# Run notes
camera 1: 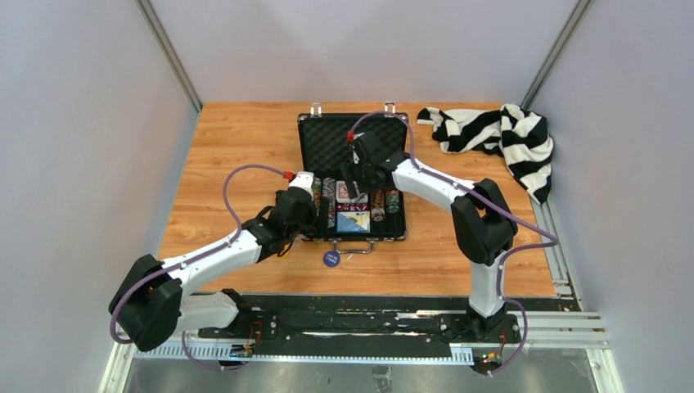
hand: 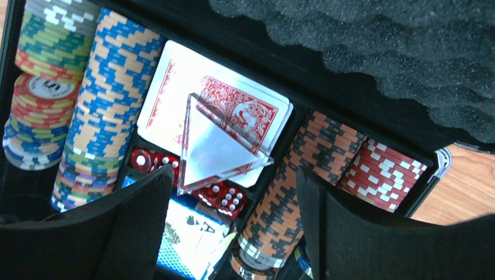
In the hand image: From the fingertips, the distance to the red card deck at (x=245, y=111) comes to 4.1 cm.
